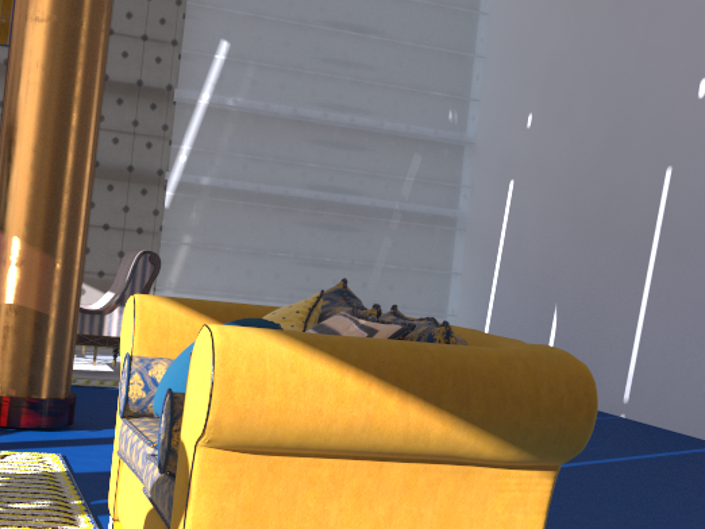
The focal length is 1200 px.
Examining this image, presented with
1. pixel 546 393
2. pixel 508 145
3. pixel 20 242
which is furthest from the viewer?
pixel 508 145

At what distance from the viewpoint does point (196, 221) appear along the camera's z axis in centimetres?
1275

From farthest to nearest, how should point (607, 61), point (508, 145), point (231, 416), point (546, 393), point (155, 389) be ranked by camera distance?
point (508, 145) > point (607, 61) > point (155, 389) > point (546, 393) > point (231, 416)

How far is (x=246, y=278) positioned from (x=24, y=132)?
22.1ft

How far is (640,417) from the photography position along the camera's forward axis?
9873 mm

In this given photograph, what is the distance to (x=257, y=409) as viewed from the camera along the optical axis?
2.71m

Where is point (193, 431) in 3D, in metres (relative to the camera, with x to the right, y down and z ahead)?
(-0.36, 0.38, 2.79)

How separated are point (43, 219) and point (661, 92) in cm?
584

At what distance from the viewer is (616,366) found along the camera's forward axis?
33.9ft

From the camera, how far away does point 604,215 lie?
10.8m

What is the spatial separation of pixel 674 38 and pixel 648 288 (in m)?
2.12

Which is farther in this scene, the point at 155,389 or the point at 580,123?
the point at 580,123

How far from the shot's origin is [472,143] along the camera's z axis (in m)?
13.7

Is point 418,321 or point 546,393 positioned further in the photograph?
point 418,321

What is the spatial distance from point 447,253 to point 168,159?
3.29m

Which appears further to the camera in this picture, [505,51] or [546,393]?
[505,51]

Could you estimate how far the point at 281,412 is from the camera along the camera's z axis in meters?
2.72

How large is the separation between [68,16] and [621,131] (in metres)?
5.85

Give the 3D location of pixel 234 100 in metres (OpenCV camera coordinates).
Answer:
(-1.25, -1.74, 12.84)

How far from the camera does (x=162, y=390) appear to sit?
358 centimetres

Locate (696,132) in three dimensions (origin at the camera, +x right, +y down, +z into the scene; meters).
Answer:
(2.78, -1.06, 9.54)

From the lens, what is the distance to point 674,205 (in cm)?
973

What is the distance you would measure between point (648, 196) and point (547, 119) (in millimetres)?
2216
